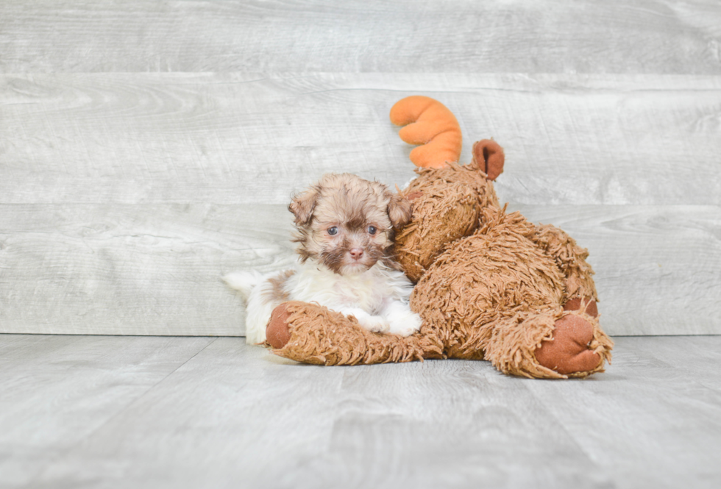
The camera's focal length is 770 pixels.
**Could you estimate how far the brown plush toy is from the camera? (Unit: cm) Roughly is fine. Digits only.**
79

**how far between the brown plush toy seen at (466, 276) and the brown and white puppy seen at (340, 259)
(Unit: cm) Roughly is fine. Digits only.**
13

